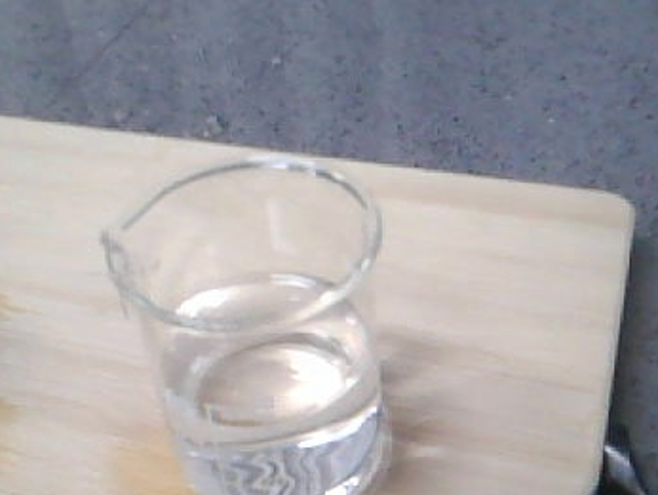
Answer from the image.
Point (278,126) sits 0.342 meters from the camera.
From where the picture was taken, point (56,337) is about 0.237 meters away.
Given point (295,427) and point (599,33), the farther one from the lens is point (599,33).
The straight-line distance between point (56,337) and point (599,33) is 0.253 meters.
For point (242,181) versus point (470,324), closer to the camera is point (242,181).
